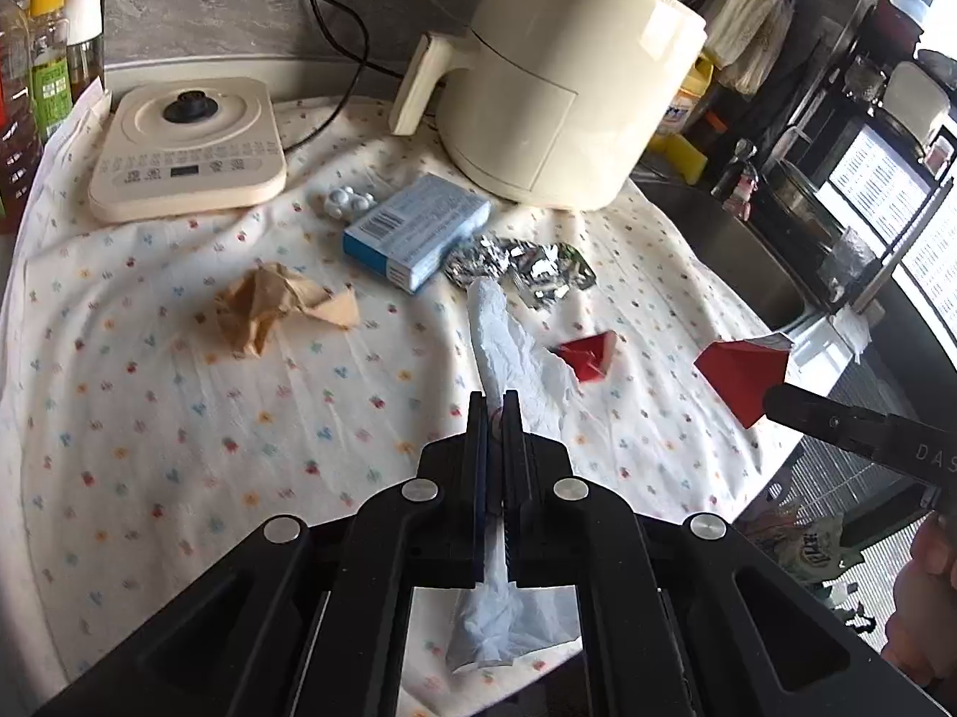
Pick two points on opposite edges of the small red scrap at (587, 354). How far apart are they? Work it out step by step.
Real size ≈ 3.5 cm
Edge pixels: (583, 337), (594, 382)
Size in the image = √((594 - 583)² + (382 - 337)²) = 46 px
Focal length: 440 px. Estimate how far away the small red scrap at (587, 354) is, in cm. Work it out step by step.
Distance from the camera = focal length · real size / size in the image = 440 · 3.5 / 46 = 33.5 cm
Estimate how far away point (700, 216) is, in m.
0.748
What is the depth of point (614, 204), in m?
0.519
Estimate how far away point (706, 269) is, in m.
0.504
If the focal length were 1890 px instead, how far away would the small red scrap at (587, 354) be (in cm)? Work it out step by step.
Distance from the camera = focal length · real size / size in the image = 1890 · 3.5 / 46 = 143.8 cm
